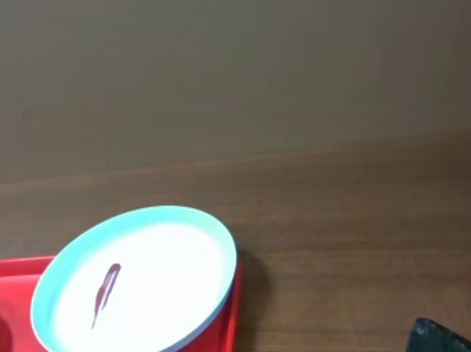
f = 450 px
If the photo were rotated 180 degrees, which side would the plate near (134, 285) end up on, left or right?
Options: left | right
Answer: right
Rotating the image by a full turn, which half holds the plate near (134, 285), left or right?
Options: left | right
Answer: left
